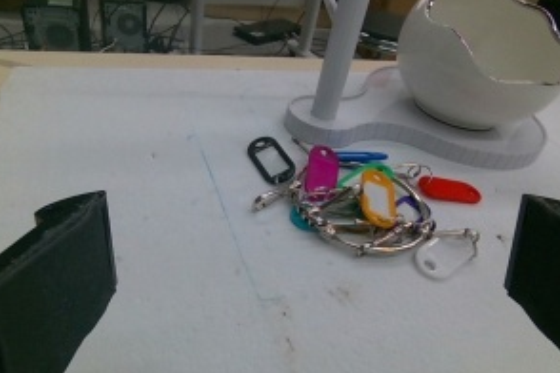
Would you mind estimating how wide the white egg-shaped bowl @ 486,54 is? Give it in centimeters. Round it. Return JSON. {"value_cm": 13}
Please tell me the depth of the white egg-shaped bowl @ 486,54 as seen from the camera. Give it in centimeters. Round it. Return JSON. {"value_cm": 39}
